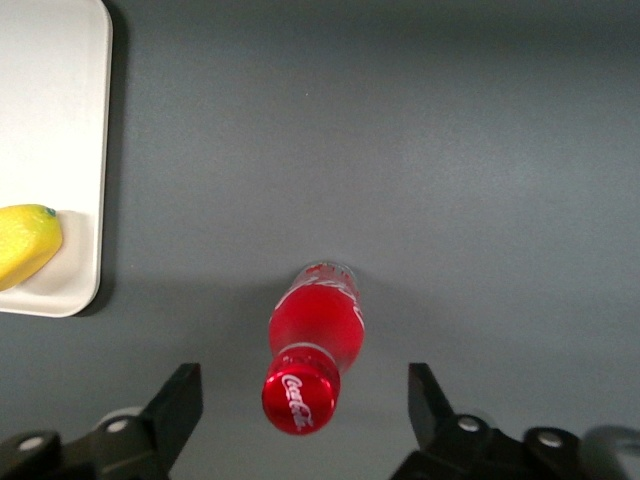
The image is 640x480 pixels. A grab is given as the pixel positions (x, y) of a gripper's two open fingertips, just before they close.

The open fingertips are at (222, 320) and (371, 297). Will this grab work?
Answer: No

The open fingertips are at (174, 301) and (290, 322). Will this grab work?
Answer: No

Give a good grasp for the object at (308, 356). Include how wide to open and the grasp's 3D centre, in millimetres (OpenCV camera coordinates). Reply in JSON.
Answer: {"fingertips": [[247, 355], [362, 376]], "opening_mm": 49, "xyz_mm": [-8, 53, 162]}

